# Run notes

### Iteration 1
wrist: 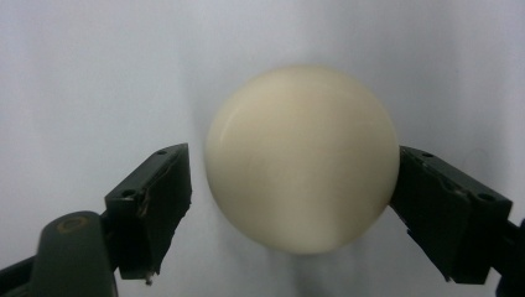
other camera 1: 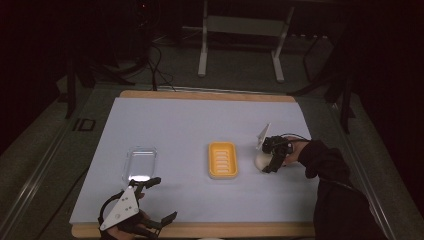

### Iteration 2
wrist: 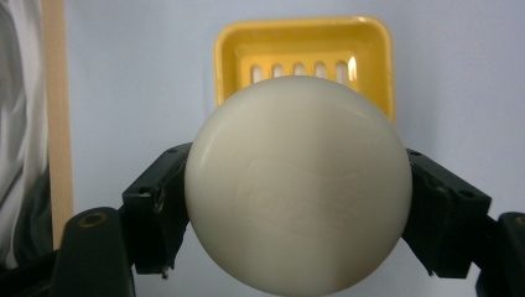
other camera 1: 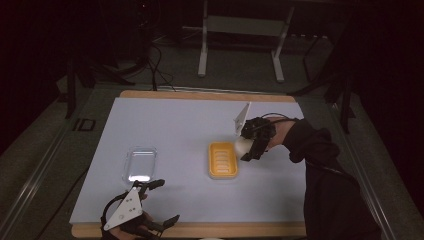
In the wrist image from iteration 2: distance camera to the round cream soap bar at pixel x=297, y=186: 0.073 meters
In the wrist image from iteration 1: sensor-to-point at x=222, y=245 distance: 0.129 meters

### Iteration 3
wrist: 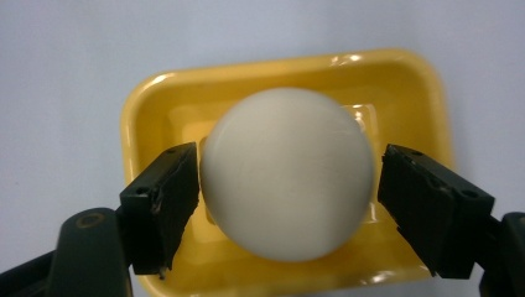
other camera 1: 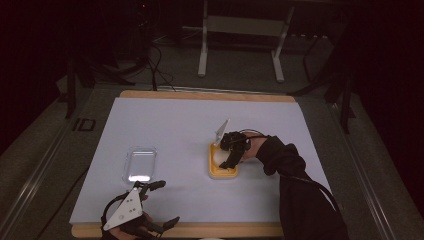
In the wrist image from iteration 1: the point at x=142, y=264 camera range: 0.066 meters
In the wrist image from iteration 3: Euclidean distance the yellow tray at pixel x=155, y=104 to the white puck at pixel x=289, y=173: 0.062 meters
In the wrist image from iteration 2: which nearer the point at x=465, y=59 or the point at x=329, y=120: the point at x=329, y=120
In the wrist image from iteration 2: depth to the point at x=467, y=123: 0.229 meters
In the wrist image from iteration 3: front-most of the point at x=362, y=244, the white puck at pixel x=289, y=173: the white puck at pixel x=289, y=173
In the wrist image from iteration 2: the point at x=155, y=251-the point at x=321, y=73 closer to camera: the point at x=155, y=251
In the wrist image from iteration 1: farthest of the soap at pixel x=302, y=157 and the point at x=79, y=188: the point at x=79, y=188
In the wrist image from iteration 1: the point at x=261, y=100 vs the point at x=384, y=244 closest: the point at x=261, y=100
